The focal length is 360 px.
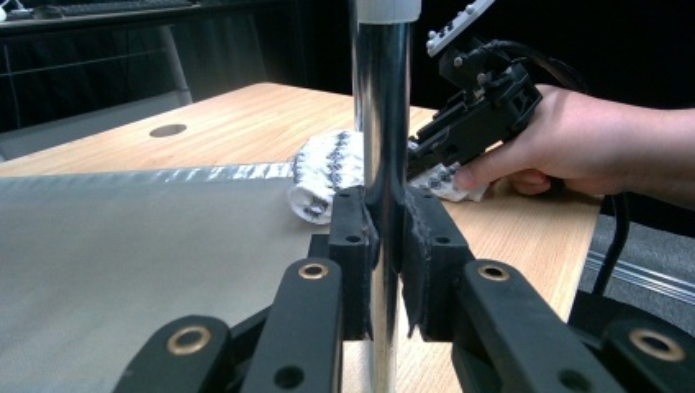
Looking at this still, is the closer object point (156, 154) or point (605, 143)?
point (605, 143)

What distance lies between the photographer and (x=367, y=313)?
84mm

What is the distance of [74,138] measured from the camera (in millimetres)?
1498

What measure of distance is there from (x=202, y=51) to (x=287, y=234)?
1944 millimetres

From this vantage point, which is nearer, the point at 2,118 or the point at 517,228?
the point at 517,228

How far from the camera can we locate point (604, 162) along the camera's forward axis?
24.8cm

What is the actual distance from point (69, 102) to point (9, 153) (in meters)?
0.34

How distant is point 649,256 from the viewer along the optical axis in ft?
3.60

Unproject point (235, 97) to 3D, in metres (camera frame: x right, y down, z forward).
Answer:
(-0.201, -0.178, 0.633)

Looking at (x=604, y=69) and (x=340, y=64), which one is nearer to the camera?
(x=604, y=69)

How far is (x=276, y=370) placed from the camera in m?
0.05

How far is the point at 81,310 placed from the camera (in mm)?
231

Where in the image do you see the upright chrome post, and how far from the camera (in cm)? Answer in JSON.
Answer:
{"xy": [381, 123], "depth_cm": 8.5}

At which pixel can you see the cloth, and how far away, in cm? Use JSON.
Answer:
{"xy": [323, 169], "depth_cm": 27.7}

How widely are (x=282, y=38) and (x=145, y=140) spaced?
1079 mm

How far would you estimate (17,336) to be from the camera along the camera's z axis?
216mm

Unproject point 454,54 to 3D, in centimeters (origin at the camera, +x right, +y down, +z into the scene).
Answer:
(7.4, -9.9, 24.7)

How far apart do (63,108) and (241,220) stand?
172.5 cm

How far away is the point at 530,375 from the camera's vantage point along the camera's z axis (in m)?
0.05
